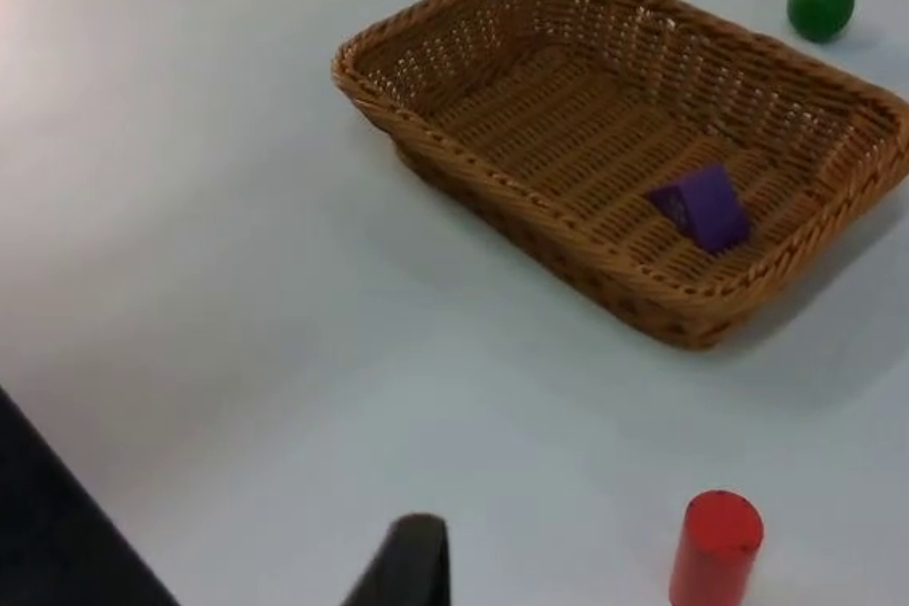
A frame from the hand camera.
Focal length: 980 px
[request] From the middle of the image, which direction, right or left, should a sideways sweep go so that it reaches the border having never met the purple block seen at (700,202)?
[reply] left
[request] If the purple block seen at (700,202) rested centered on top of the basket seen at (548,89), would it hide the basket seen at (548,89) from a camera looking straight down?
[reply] no
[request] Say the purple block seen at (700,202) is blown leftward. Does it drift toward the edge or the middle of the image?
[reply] the middle
